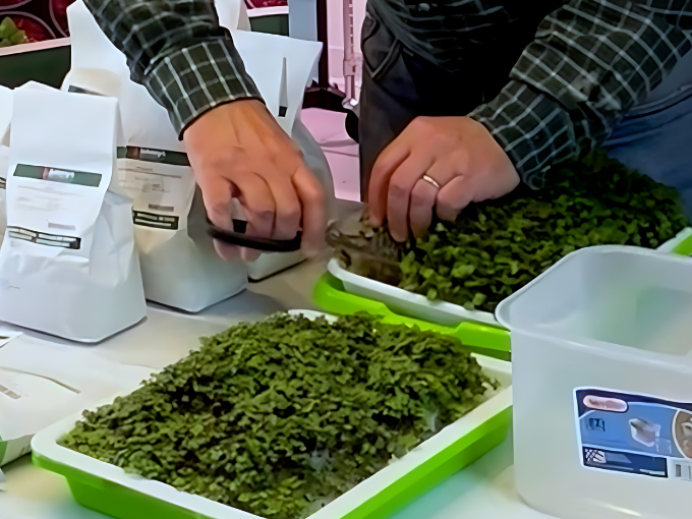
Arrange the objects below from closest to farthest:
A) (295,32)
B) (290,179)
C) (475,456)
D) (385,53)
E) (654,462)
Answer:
(654,462), (475,456), (290,179), (385,53), (295,32)

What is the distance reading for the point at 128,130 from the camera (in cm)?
106

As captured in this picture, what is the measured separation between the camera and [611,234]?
0.93 meters

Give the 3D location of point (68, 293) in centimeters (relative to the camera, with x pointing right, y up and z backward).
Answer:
(-26, -3, -93)

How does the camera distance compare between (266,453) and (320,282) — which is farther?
(320,282)

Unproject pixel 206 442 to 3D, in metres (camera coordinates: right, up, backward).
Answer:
(-0.09, -0.12, -0.66)

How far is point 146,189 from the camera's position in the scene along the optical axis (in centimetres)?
102

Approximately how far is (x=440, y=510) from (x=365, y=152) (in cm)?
82

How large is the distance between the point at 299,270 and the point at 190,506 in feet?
1.81

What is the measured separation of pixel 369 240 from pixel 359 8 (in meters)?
2.23

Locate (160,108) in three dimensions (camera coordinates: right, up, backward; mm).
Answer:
(-191, 155, -1038)

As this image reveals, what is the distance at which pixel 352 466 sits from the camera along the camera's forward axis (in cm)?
65

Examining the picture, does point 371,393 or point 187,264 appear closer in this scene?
point 371,393

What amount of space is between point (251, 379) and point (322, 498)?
114mm

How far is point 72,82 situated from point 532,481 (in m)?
0.68

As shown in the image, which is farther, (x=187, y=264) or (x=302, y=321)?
(x=187, y=264)

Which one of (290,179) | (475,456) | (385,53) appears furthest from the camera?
(385,53)

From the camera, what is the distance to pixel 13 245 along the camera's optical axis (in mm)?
958

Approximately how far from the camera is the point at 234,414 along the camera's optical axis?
26.4 inches

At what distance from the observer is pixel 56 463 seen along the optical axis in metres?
0.66

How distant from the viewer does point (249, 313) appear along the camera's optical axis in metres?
1.02

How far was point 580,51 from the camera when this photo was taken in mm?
943

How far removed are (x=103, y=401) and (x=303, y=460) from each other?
0.62 ft
